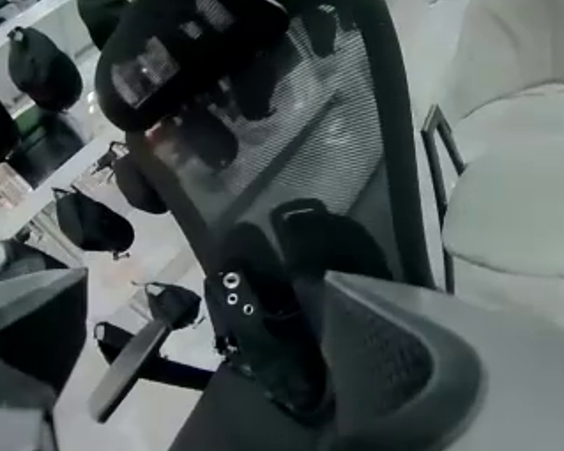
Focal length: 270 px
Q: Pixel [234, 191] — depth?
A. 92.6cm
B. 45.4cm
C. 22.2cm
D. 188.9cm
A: B
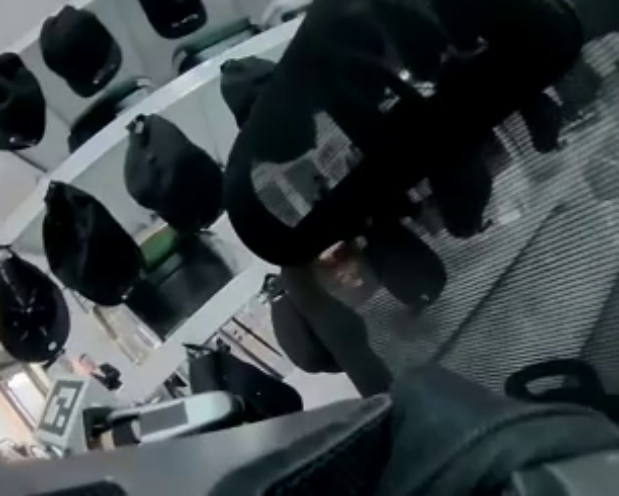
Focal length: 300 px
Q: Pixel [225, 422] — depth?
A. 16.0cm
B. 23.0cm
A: B
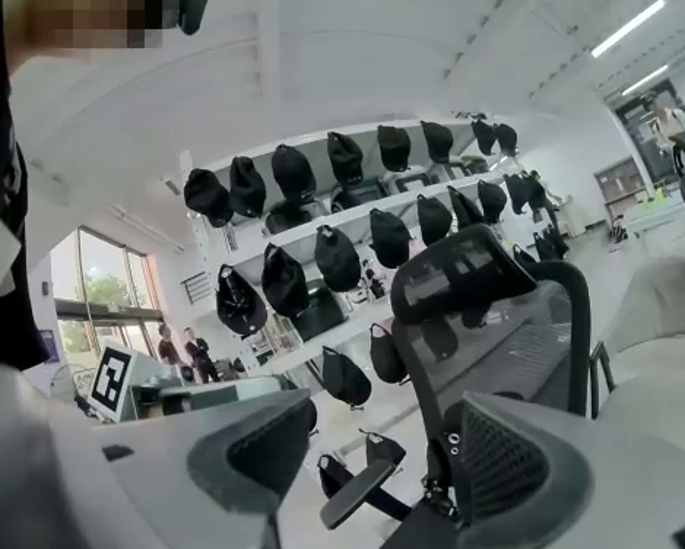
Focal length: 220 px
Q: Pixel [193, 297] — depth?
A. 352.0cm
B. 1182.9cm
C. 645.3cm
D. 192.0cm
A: C
